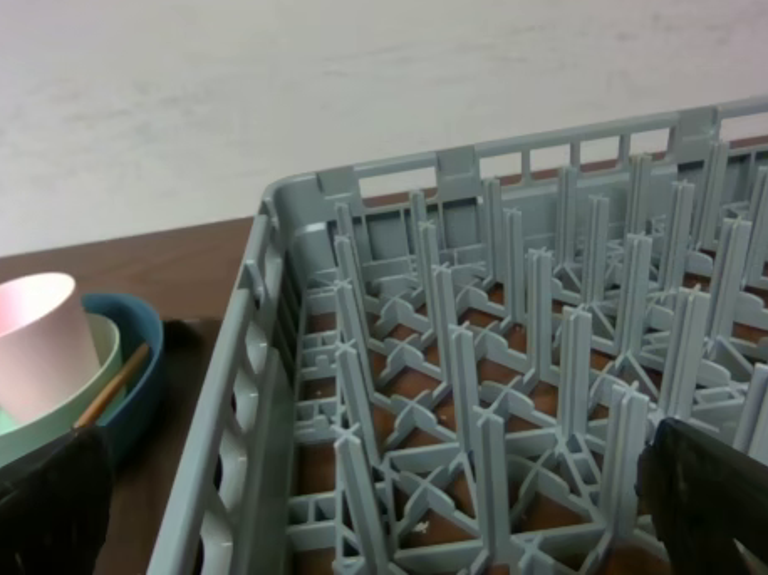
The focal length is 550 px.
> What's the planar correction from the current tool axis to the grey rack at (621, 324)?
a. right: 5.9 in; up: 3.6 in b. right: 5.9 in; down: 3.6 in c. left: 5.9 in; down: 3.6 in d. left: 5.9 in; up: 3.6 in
b.
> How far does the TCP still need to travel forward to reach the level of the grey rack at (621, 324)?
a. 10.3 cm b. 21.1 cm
b.
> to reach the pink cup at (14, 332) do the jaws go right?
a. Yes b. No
b.
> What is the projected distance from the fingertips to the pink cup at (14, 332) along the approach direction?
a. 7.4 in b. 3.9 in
a.
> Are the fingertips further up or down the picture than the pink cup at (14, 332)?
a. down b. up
a.
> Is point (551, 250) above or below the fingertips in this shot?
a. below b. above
b.
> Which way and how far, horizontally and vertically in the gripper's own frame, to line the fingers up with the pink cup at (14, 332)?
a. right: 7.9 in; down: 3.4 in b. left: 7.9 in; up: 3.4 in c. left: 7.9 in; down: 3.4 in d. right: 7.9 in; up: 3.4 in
c.
